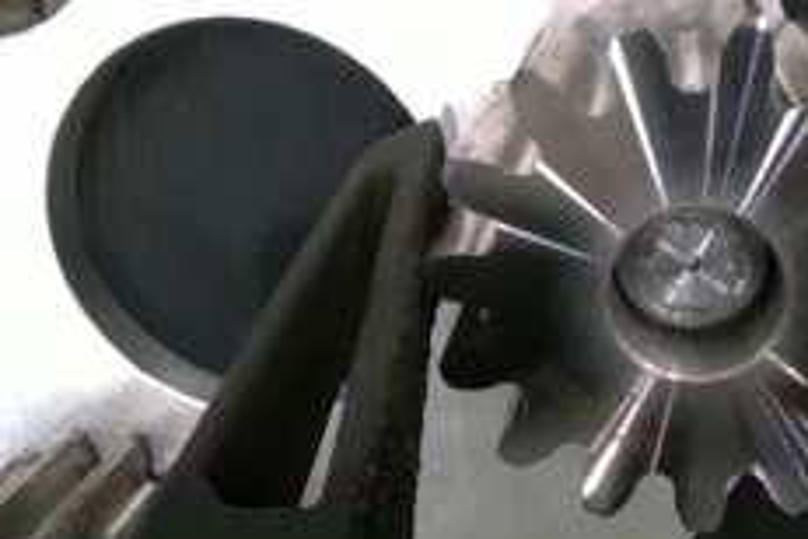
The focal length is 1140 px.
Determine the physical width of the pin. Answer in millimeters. 13mm
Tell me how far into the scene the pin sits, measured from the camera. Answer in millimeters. 99mm
